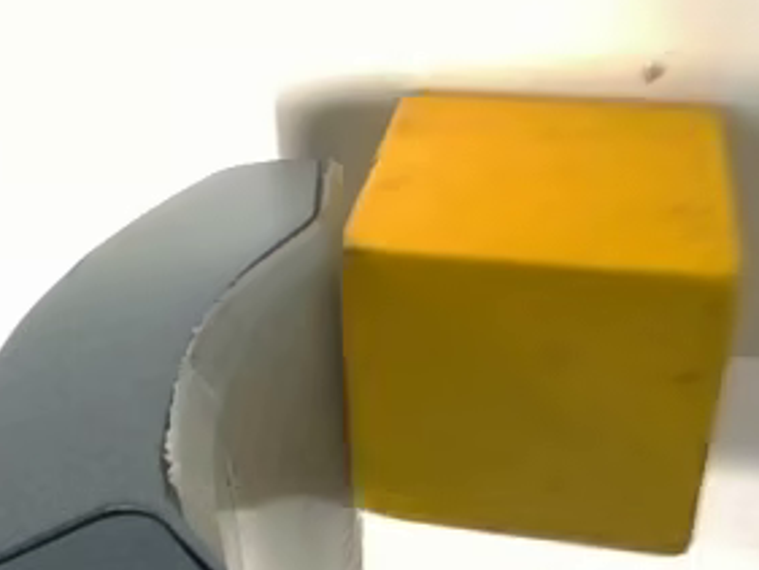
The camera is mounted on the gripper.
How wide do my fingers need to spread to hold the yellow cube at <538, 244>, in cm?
3.7 cm
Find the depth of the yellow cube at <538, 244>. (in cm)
10.3 cm
